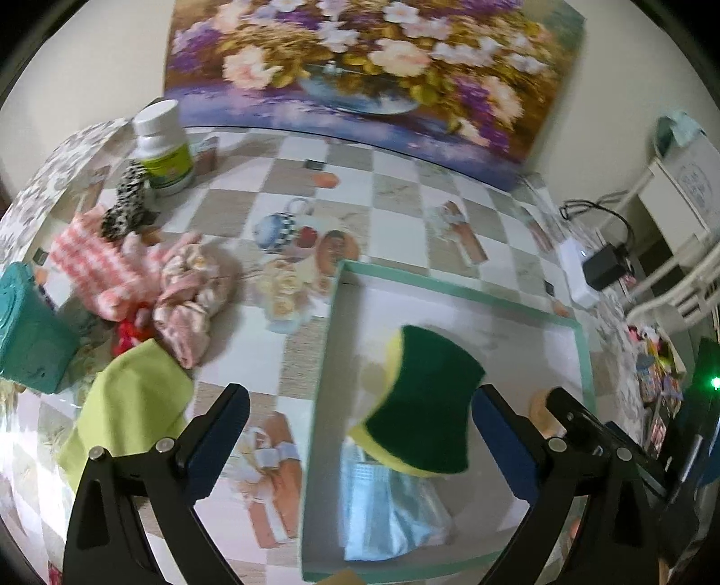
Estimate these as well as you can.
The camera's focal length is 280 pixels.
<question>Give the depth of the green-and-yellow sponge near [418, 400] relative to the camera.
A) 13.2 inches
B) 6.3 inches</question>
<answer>B</answer>
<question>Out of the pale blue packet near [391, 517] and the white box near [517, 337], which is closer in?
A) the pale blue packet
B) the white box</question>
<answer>A</answer>
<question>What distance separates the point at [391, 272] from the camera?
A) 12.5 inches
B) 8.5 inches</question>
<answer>B</answer>
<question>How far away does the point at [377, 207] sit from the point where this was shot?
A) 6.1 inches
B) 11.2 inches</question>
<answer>B</answer>
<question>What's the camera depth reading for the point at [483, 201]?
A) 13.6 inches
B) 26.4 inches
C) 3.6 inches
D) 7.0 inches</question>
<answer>A</answer>
